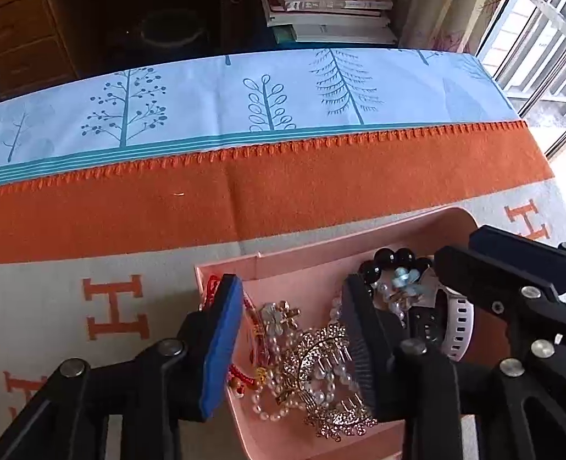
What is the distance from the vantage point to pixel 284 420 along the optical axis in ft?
0.60

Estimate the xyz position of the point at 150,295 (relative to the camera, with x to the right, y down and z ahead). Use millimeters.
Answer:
(-87, 45, 211)

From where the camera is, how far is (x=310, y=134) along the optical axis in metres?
0.28

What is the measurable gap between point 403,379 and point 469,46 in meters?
0.62

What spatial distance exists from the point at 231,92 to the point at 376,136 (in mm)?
136

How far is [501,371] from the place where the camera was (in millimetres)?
64

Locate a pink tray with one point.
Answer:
(302,269)

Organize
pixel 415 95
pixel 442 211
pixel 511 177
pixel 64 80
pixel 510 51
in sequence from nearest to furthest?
1. pixel 442 211
2. pixel 511 177
3. pixel 415 95
4. pixel 510 51
5. pixel 64 80

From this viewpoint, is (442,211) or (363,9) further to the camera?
(363,9)

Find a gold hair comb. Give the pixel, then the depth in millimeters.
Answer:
(329,362), 195 millimeters

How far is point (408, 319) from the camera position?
0.685 ft

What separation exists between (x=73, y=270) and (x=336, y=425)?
20.2cm

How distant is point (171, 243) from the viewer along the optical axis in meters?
0.23

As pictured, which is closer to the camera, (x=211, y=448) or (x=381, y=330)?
(x=381, y=330)

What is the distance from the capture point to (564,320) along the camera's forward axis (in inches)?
2.74

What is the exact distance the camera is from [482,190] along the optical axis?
10.48 inches

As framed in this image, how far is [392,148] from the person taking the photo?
0.27 metres

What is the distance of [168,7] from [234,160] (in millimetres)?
872

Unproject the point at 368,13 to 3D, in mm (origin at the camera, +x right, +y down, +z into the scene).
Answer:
(178, -445, 584)
